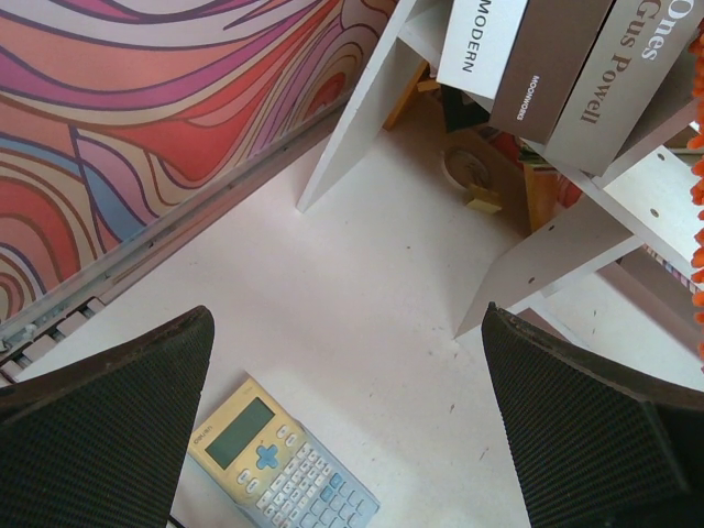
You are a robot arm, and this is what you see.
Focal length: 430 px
Q1. Whether the calculator at pixel [284, 481] is to the gripper's right. Write 1 for yes and 0 for no.
A1. 0

Q2. How far ahead of your fingertips is the calculator at pixel [284, 481], counting only the way the gripper faces? (in centimetres)
A2. 0.6 centimetres forward.

